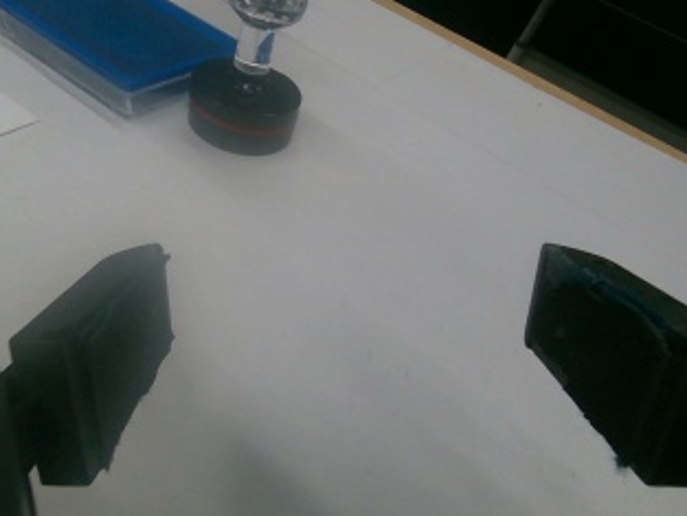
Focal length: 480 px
What is the distance between point (47, 297) and point (317, 495), measured point to point?
A) 10.0 cm
B) 22.8 cm
C) 6.6 cm
D) 15.1 cm
Answer: A)
the camera and point (407, 25) more than 85 cm apart?
A) Yes
B) No
Answer: B)
How much deeper does point (303, 181) sit in the image than point (47, 297)?
A) 8.1 cm
B) 3.9 cm
Answer: A)
For this image, determine the depth of point (350, 253).
A) 19.8 cm
B) 9.4 cm
Answer: A)
depth check: point (75, 220) beyond point (317, 495)?
A) No
B) Yes
Answer: B)
Estimate the camera's range to point (376, 34).
A) 19.4 cm
B) 38.2 cm
Answer: B)
